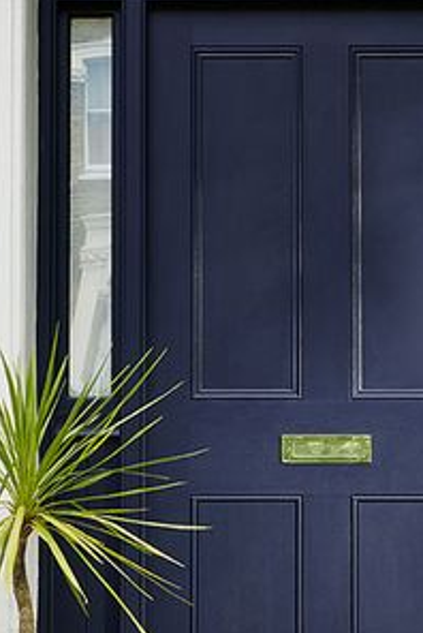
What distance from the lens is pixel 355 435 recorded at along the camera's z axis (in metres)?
5.84

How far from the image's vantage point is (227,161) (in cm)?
592

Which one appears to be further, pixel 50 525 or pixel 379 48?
pixel 379 48

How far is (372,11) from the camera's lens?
19.4ft

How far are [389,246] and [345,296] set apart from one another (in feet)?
0.64

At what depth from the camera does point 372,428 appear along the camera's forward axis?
19.2 ft

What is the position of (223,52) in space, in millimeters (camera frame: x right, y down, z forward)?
(35, -776, 5939)

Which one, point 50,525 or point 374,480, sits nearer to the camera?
point 50,525

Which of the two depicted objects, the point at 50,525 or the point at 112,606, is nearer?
the point at 50,525

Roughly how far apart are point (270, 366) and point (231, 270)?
30 cm

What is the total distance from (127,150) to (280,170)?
1.49ft

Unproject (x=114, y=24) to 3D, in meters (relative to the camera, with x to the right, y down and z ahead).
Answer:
(-0.29, -0.86, 5.99)

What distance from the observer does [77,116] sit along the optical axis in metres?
6.01

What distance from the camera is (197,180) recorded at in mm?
5915

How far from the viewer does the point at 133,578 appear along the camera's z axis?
5881 millimetres

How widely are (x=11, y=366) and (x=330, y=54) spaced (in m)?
1.31

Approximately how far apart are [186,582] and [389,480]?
66cm

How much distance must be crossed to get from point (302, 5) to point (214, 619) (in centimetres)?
181

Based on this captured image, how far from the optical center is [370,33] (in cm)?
591

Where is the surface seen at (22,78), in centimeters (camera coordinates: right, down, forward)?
(-53, -67, 573)

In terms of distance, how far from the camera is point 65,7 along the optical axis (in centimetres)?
599
